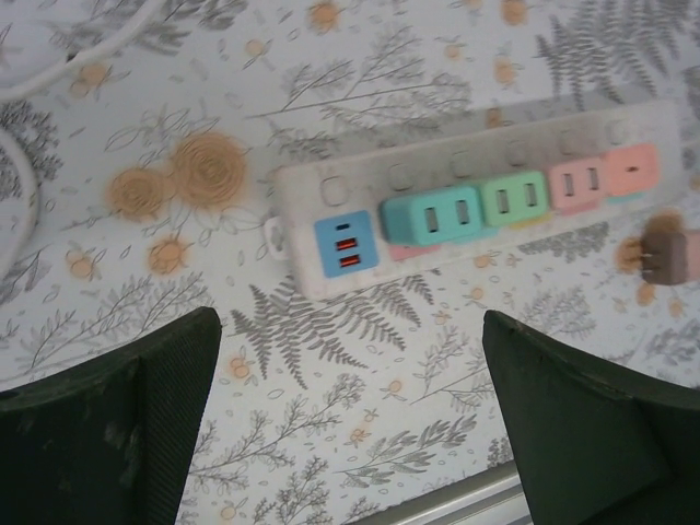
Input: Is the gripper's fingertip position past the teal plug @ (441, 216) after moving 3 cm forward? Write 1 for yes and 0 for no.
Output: 0
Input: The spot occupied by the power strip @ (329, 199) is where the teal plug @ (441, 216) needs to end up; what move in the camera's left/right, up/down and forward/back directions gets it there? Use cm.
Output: left: 5.7 cm / up: 1.2 cm / forward: 2.9 cm
